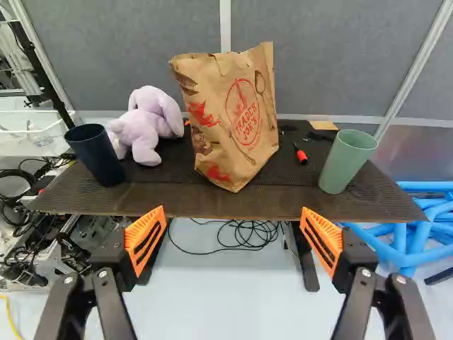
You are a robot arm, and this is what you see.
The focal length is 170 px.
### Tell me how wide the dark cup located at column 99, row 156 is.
85 mm.

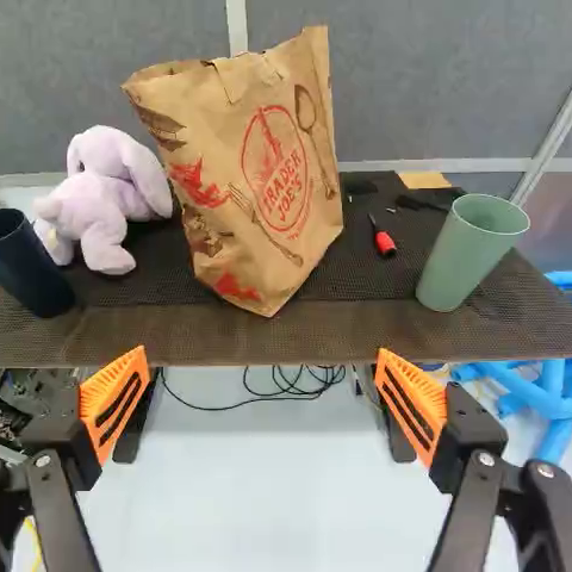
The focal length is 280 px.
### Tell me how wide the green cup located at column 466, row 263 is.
90 mm.

